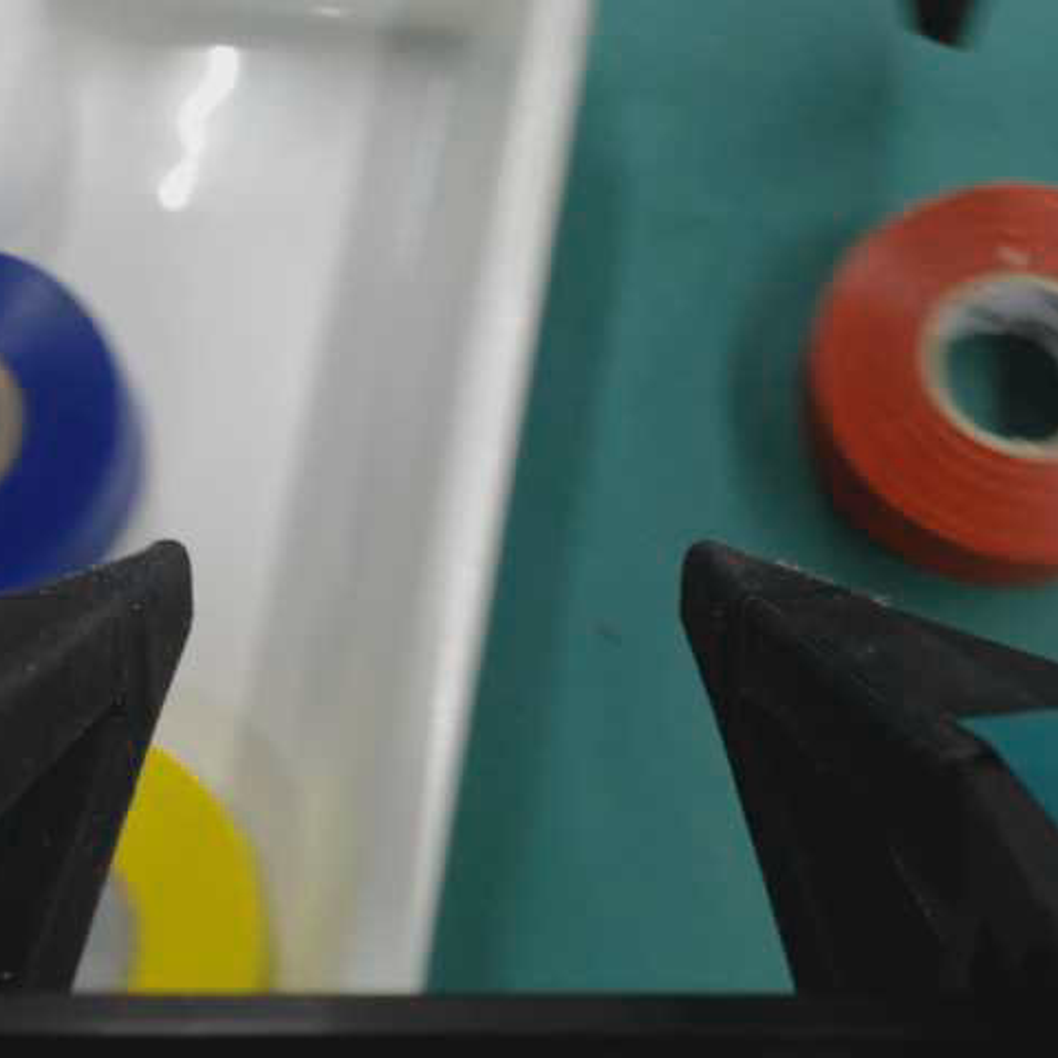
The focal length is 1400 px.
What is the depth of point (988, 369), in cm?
26.8
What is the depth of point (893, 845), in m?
0.101
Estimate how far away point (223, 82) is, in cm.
29.6
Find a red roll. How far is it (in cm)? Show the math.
Location: (1006, 258)
Edges: (962, 192), (962, 578)
Size in pixels = 578 − 192 = 386 px
Real size ≈ 7.3 cm
Depth = focal length × real size ÷ size in pixels = 1400 × 7.3 ÷ 386 = 26.5 cm
